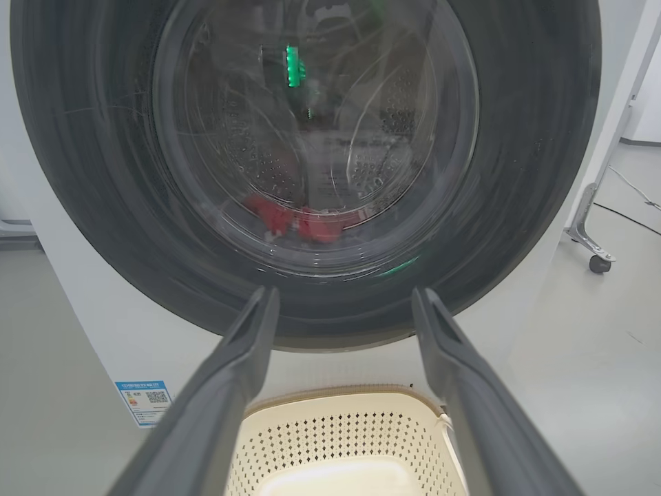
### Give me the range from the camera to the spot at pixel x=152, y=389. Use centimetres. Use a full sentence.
Seen from the camera, the spot at pixel x=152, y=389 lies at a depth of 45.7 centimetres.

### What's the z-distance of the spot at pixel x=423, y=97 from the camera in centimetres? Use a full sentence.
The distance from the camera to the spot at pixel x=423, y=97 comes out to 32.3 centimetres.

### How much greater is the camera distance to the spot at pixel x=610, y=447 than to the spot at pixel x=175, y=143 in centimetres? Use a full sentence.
The depth offset of the spot at pixel x=610, y=447 relative to the spot at pixel x=175, y=143 is 17.8 centimetres.

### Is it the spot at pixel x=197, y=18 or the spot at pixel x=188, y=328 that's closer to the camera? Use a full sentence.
In the comparison between the spot at pixel x=197, y=18 and the spot at pixel x=188, y=328, the closer to the camera is the spot at pixel x=197, y=18.

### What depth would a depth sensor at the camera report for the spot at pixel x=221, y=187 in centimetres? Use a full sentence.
The spot at pixel x=221, y=187 appears at a camera distance of 37.5 centimetres.

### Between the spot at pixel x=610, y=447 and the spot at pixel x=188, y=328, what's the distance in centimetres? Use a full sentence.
The Euclidean distance from the spot at pixel x=610, y=447 to the spot at pixel x=188, y=328 measures 65.6 centimetres.

